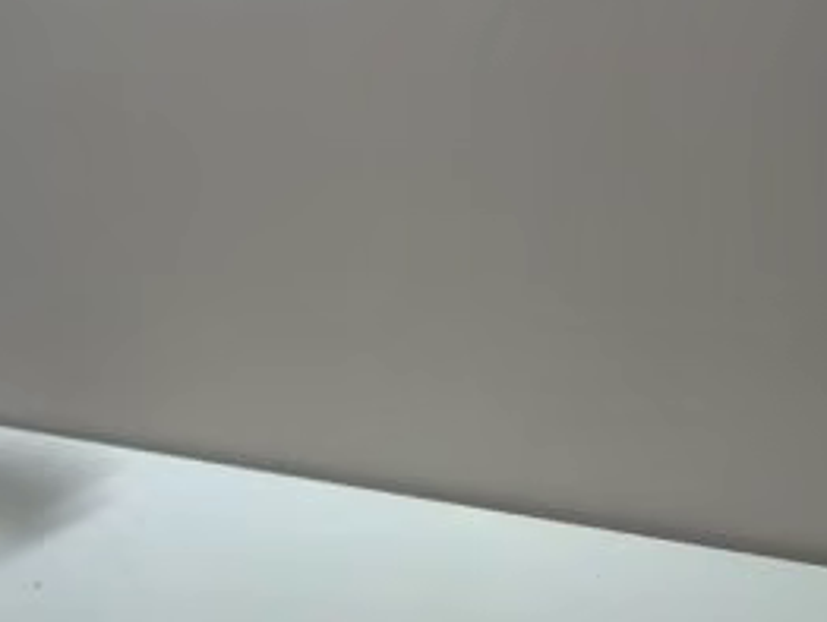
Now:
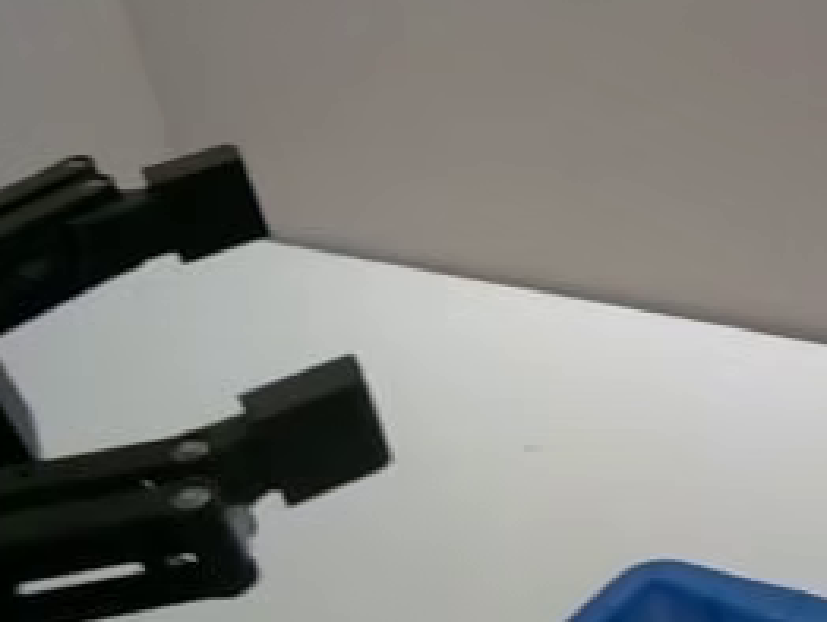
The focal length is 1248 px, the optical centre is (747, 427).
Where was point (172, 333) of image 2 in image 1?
out of view
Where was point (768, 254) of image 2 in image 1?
[290, 401]
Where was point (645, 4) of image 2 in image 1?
[171, 171]
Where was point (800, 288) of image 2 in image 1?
[321, 433]
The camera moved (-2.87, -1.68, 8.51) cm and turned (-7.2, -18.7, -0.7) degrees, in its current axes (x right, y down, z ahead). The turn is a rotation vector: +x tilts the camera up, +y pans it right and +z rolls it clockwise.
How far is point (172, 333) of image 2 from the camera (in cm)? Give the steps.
Same point in image 1: out of view, so can't triangulate
Depth by eye ≈ 70.1 cm
